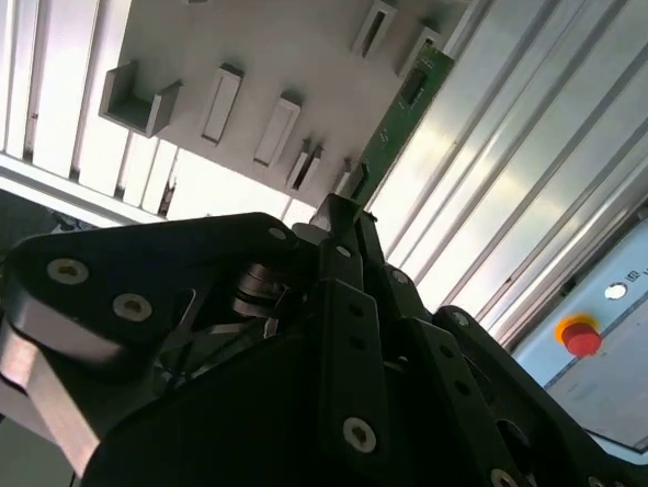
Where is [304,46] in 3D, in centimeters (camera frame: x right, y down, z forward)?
(-1.4, -13.8, 30.4)

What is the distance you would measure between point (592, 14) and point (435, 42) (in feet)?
0.37

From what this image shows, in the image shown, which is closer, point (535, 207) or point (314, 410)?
point (314, 410)

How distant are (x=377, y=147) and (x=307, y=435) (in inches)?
4.84

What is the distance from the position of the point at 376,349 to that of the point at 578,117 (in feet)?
1.07

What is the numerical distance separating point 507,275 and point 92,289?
0.40 meters

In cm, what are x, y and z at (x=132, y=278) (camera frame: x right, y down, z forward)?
(-3.5, 0.6, 7.9)

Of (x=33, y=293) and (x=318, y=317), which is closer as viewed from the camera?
(x=33, y=293)

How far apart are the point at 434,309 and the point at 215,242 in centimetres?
36.2

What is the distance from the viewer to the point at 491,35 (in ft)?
1.00

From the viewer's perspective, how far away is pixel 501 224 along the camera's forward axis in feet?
1.24

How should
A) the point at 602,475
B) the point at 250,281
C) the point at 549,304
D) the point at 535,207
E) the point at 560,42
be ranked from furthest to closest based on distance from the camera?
the point at 549,304
the point at 535,207
the point at 560,42
the point at 250,281
the point at 602,475

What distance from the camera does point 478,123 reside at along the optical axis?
33.5cm

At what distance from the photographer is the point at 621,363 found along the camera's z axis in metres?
0.42

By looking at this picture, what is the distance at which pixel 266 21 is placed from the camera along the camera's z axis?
29.7cm

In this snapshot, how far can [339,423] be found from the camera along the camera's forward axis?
0.213ft

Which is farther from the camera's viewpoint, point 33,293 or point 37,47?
point 37,47

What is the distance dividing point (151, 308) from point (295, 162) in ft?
0.92

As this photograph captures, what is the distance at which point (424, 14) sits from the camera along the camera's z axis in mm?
292

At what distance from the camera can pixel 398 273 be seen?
5.22 inches

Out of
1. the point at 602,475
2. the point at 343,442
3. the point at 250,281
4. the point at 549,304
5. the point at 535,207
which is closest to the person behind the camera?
the point at 343,442

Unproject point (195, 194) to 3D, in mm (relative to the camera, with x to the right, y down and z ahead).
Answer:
(-111, -42, 375)

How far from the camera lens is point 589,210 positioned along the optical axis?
36.8cm
